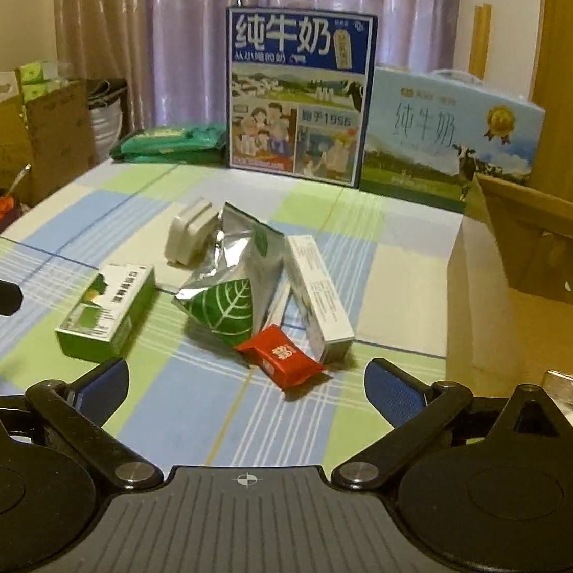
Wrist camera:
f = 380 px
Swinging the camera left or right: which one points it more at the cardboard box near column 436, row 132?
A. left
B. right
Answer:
B
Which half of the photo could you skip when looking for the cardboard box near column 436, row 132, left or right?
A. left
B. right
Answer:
A
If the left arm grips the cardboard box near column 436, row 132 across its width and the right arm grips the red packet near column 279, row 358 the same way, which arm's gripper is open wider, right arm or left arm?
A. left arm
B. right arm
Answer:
A
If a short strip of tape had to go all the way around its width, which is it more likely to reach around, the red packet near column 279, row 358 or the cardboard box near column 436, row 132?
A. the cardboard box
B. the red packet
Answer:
B
